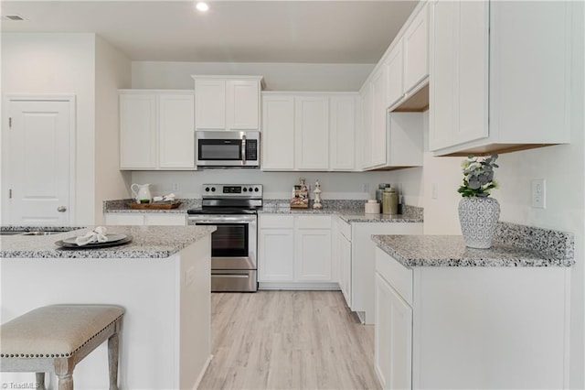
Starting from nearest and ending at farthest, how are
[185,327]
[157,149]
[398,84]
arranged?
[185,327]
[398,84]
[157,149]

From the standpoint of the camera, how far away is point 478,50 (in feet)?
4.52

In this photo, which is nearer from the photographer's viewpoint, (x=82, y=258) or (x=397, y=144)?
(x=82, y=258)

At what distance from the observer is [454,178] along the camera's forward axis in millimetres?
2449

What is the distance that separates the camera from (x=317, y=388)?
6.81 feet

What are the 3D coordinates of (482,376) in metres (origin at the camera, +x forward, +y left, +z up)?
(1.43, -0.76, -0.73)

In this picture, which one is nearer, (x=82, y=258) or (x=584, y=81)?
(x=584, y=81)

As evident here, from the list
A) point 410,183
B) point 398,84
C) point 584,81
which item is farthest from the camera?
point 410,183

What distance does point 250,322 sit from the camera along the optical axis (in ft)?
10.1

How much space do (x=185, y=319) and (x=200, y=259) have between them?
1.28ft

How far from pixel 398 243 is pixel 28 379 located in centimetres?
198

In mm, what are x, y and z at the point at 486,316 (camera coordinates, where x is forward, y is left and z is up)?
(1419, -775, -483)

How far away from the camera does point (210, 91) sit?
4.07 metres

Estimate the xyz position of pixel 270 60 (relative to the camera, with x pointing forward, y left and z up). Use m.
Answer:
(4.42, 0.28, 1.67)

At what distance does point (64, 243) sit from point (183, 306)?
23.8 inches

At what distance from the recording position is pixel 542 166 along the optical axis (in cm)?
152

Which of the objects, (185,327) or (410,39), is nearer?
(185,327)

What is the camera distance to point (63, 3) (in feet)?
10.1

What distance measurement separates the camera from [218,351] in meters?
2.53

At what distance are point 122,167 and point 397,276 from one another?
3.62m

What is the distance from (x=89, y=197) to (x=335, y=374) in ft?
9.84

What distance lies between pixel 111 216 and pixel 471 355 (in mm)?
3650

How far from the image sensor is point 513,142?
1.32 metres
